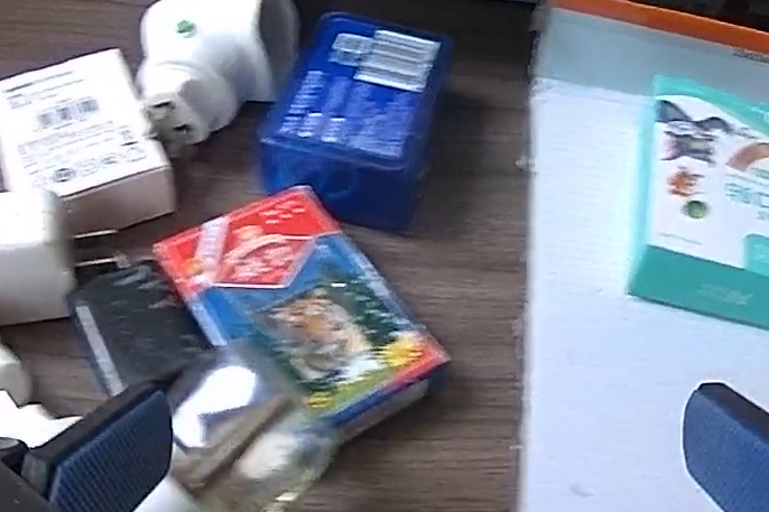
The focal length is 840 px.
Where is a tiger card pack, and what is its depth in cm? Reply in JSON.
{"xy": [312, 307], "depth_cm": 27.0}
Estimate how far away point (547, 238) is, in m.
0.325
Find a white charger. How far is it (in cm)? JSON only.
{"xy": [9, 257], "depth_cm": 24.4}
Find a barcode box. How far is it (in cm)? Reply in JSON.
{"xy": [76, 133], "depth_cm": 29.7}
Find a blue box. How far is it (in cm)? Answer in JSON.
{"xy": [357, 122], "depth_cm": 31.0}
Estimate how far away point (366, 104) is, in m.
0.317
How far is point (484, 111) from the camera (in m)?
0.373
